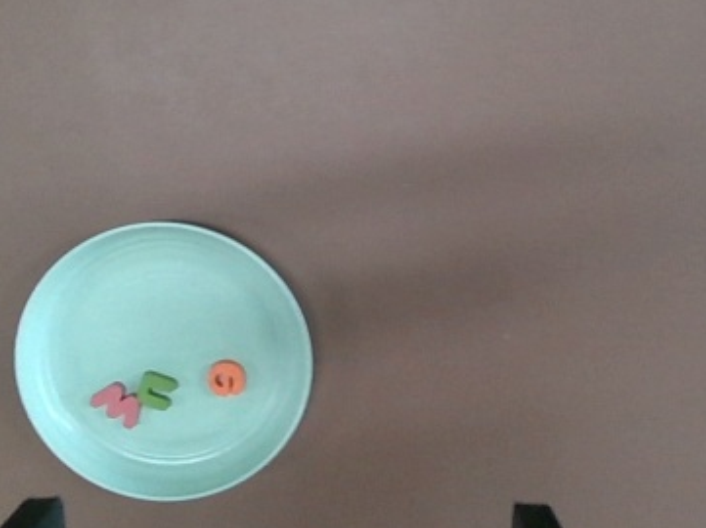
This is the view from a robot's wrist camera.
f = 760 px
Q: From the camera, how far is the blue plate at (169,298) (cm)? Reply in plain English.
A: The blue plate at (169,298) has a depth from the camera of 52.7 centimeters.
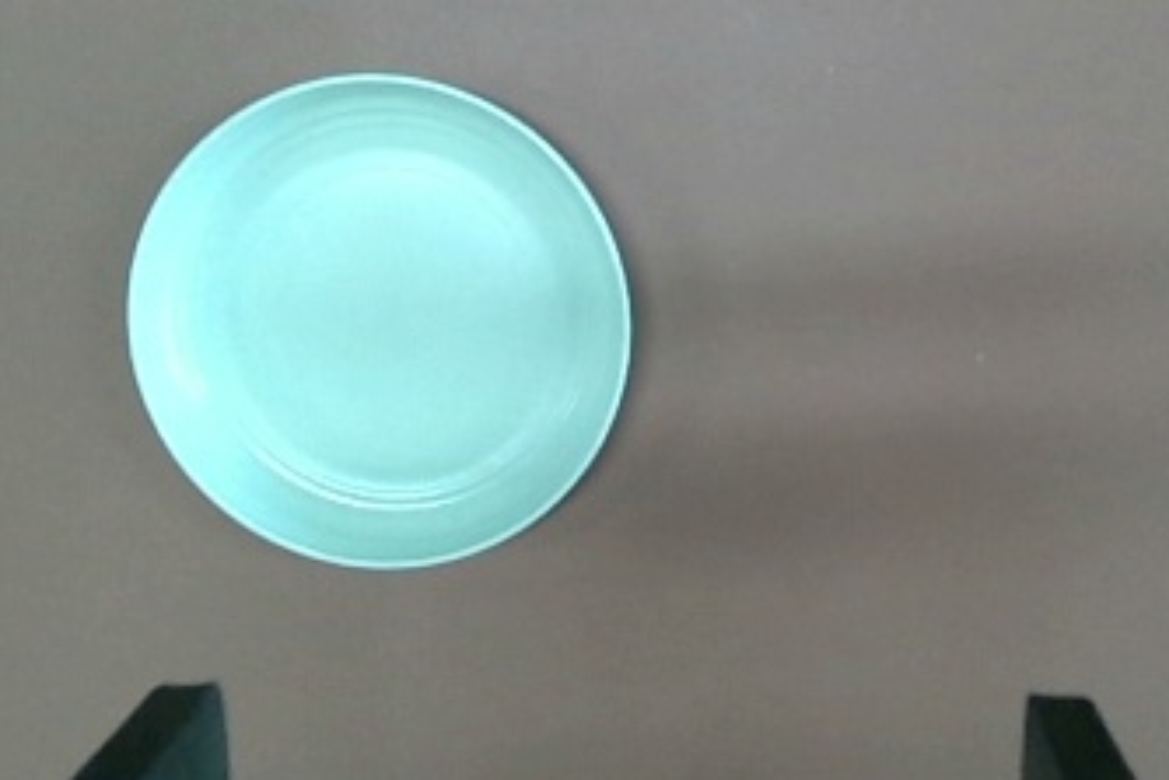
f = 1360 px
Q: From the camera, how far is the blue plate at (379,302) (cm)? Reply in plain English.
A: The blue plate at (379,302) has a depth from the camera of 55.3 centimeters.
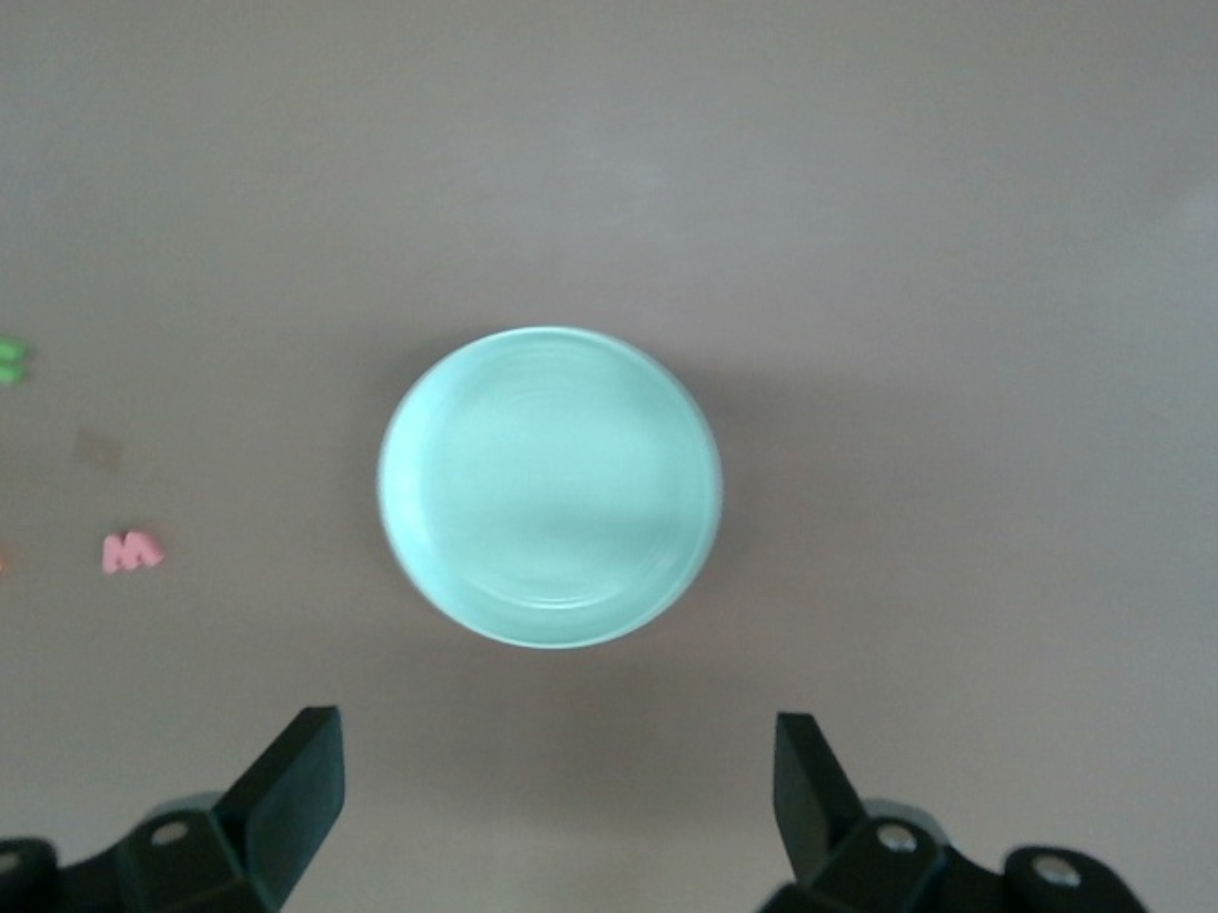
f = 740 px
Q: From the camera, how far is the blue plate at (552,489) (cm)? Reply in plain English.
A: The blue plate at (552,489) has a depth from the camera of 45.6 centimeters.
